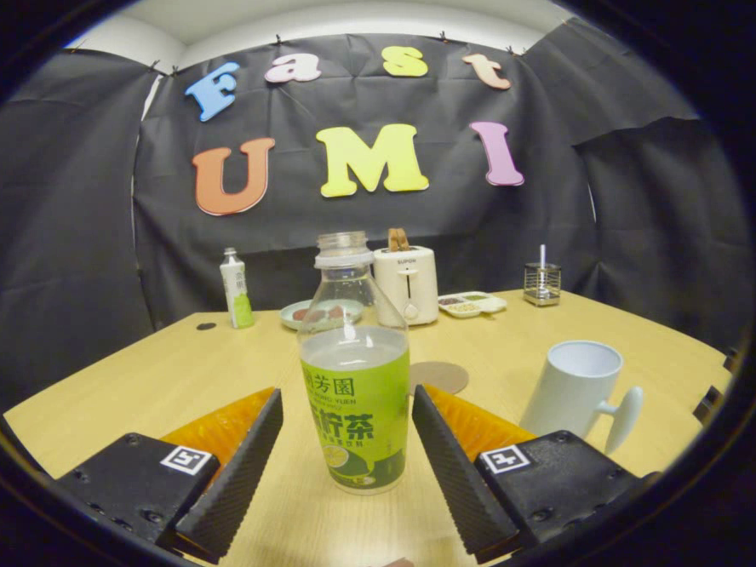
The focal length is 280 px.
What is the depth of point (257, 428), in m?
0.10
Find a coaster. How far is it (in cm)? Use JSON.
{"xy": [439, 374], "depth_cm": 34.4}
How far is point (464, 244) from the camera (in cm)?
82.0
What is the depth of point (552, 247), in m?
0.81
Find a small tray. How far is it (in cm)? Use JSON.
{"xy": [469, 304], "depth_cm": 60.7}
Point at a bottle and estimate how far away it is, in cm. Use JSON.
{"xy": [352, 331], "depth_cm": 13.8}
